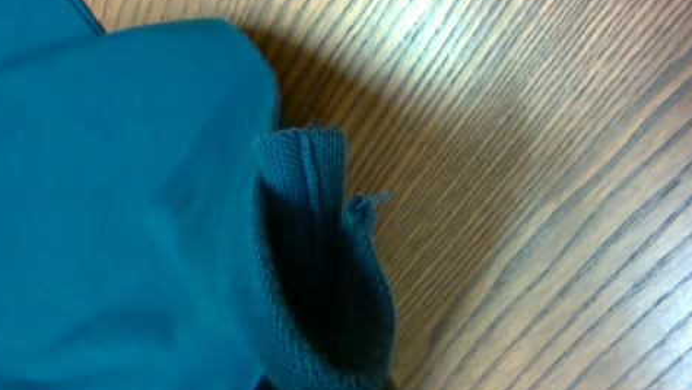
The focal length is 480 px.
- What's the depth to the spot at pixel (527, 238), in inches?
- 8.5 inches
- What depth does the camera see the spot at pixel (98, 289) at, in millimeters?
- 331 millimeters
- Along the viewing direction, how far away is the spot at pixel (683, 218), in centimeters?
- 19.2 centimeters
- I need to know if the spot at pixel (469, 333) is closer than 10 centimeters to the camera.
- no
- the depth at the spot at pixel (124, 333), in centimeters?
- 32.5 centimeters
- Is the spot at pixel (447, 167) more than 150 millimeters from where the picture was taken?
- yes
